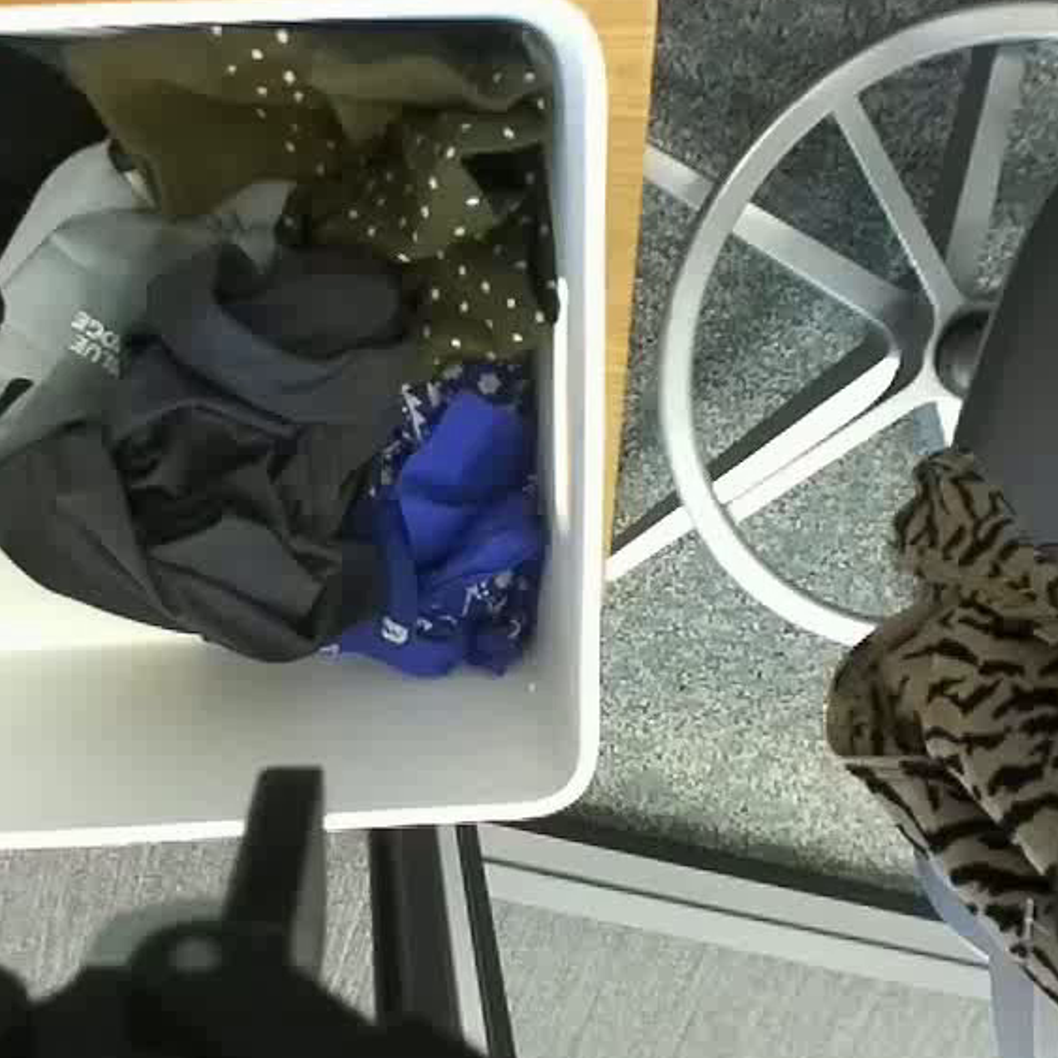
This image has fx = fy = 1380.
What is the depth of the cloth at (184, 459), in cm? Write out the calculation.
Actual size ≈ 14.8 cm
Edges: (164, 626), (210, 253)
Apparent size = √((210 - 164)² + (626 - 253)²) = 376 px
Distance = focal length × actual size / apparent size = 1380 × 14.8 / 376 = 54.3 cm
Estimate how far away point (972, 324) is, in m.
1.101
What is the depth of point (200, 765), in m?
0.573
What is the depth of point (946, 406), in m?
1.171
